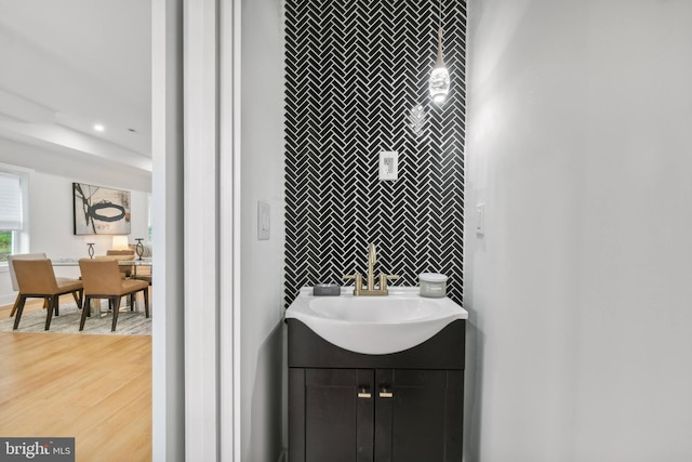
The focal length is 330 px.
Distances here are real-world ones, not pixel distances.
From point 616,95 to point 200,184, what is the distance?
0.98m

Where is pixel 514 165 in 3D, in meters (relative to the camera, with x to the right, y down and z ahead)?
(0.60, -0.23, 1.16)

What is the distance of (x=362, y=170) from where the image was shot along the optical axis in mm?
1660

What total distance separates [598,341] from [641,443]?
0.20m

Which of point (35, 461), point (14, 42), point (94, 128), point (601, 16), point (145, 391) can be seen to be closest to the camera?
point (601, 16)

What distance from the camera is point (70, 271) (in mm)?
5891

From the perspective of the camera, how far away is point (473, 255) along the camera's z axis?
1.54 meters

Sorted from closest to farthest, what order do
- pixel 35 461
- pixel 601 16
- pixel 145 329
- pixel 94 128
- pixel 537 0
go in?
pixel 601 16
pixel 537 0
pixel 35 461
pixel 145 329
pixel 94 128

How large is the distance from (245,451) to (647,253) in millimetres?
1202

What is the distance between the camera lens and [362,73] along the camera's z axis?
165cm

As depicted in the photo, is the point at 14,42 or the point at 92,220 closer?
the point at 14,42

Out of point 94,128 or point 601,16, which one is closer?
point 601,16

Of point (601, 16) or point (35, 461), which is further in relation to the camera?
point (35, 461)

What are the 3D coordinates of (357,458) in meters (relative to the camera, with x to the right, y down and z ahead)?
(0.04, 0.89, 1.28)

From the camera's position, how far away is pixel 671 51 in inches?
22.5

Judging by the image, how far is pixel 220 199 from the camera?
2.96 feet

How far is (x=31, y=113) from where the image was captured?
156 inches

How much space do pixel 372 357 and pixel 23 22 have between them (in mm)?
3490

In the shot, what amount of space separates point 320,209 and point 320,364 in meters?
0.74

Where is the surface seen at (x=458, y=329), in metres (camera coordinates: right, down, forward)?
(0.45, 0.39, 1.30)

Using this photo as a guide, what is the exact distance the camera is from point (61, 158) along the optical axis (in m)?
5.46

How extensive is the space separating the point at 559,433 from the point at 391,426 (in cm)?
60

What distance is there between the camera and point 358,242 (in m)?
1.67
